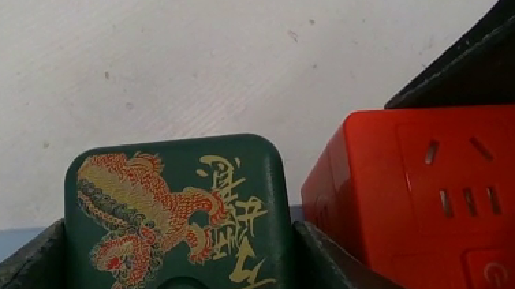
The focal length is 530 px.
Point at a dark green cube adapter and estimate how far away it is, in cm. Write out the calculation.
Position in the image: (183, 267)
Edge pixels: (65, 265), (294, 244)
Span in the image = √((294 − 65)² + (265 − 244)²) = 230 px
Real span ≈ 5.5 cm
Depth = focal length × real span ÷ span in the image = 530 × 5.5 ÷ 230 = 12.7 cm
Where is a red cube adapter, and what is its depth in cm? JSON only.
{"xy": [452, 202], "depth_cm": 13.2}
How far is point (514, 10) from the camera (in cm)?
12.1
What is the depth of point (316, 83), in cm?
27.9
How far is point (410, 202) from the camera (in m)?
0.131
